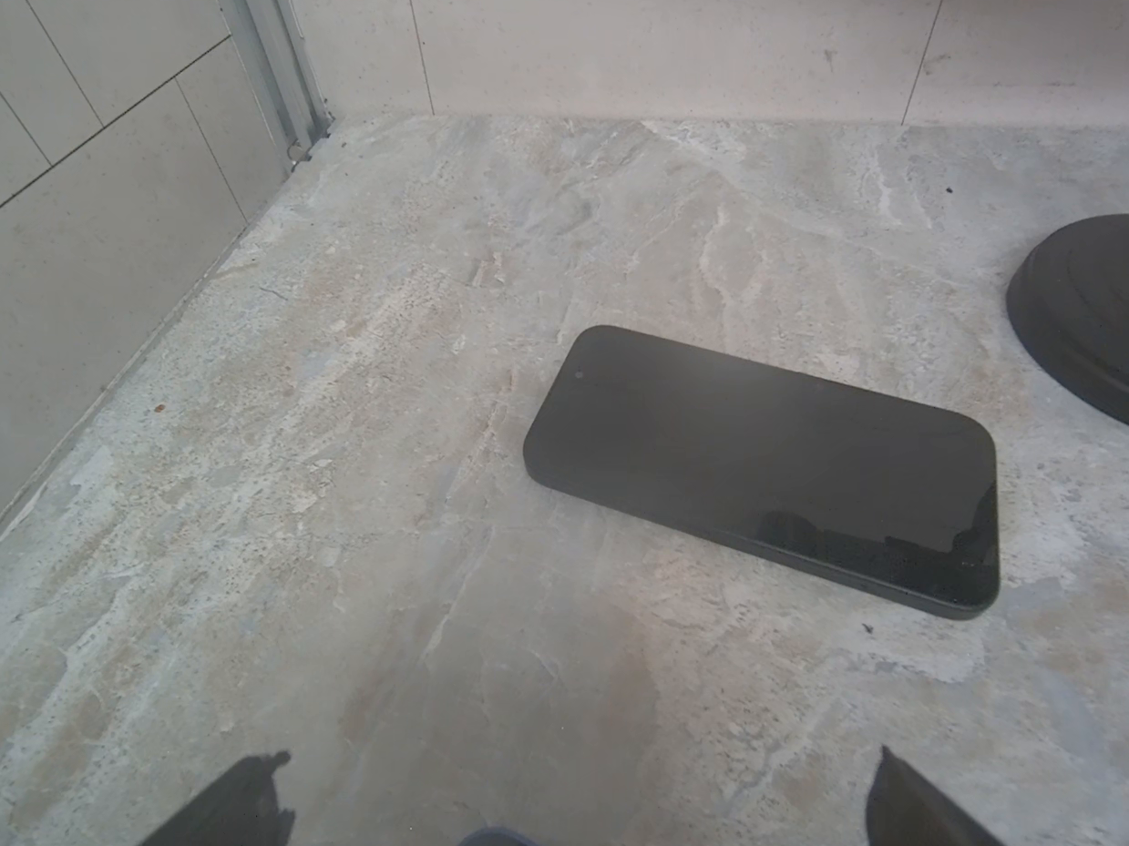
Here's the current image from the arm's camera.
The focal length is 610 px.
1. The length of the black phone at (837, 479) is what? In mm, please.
146 millimetres
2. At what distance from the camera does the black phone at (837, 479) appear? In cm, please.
19.2 centimetres
